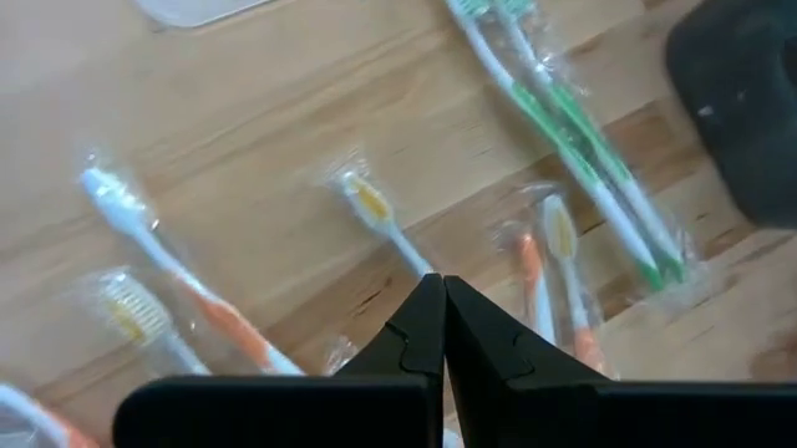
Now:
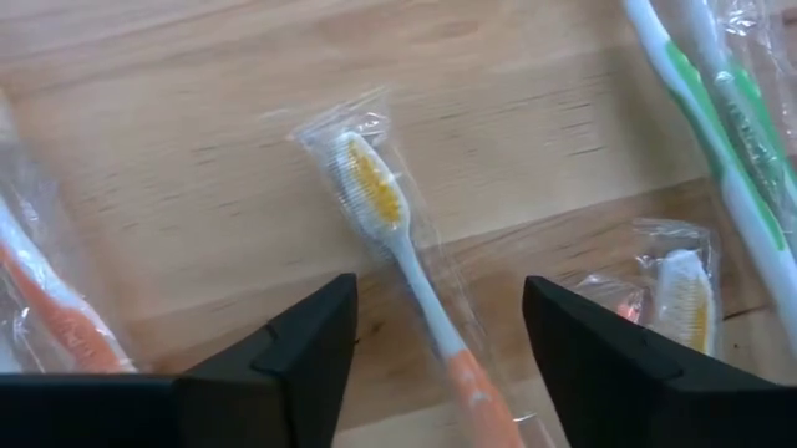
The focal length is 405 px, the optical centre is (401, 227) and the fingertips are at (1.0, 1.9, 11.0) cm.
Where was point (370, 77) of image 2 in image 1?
[351, 137]
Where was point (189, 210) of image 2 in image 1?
[263, 238]
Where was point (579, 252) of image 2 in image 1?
[495, 210]
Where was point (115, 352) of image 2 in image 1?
[258, 337]
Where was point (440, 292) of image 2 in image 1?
[420, 251]
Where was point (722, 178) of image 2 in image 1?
[559, 153]
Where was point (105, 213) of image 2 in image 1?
[214, 250]
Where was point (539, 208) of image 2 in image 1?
[467, 190]
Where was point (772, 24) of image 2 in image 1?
[566, 59]
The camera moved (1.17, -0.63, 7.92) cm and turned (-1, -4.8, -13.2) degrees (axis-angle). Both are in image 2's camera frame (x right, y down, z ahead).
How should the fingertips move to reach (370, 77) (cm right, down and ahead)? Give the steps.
Match in image 1: (351, 137)
Lens distortion: small
With the camera's turn undone = (351, 137) rotated by (1, 4.8, 13.2) degrees = (407, 125)
Shift in y = 125 - 77 = 48 px
Pixels from centre = 125 - 227 = -102 px
Depth = (focal length · move down - pixels from centre · move ahead) / shift = (405 · (-0.63) - (-102) · 7.92) / 48 = (-255.15 - (-807.84)) / 48 = 552.69 / 48 = 11.5 cm
Right of the camera = (x - centre x) · depth / focal length = (370 - 401) · 11.5 / 405 = -0.9 cm
Down from the camera = (y - centre y) · depth / focal length = (77 - 227) · 11.5 / 405 = -4.3 cm
From the fingertips = (right, down, depth) - fingertips = (-0.9, -4.3, 11.5) - (1.0, 1.9, 11.0) = (-1.9, -6.2, 0.5) cm
Between the fingers? no
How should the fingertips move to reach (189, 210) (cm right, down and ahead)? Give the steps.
Match in image 1: (263, 238)
Lens distortion: small
With the camera's turn undone = (263, 238) rotated by (1, 4.8, 13.2) degrees = (301, 204)
Shift in x = 301 - 189 = 112 px
Pixels from centre = 301 - 401 = -100 px
Depth = (focal length · move right - pixels from centre · move ahead) / shift = (405 · 1.17 - (-100) · 7.92) / 112 = (473.85 - (-792)) / 112 = 1265.85 / 112 = 11.3 cm
Right of the camera = (x - centre x) · depth / focal length = (189 - 401) · 11.3 / 405 = -5.9 cm
Down from the camera = (y - centre y) · depth / focal length = (210 - 227) · 11.3 / 405 = -0.5 cm
From the fingertips = (right, down, depth) - fingertips = (-5.9, -0.5, 11.3) - (1.0, 1.9, 11.0) = (-6.9, -2.4, 0.3) cm
Between the fingers? no
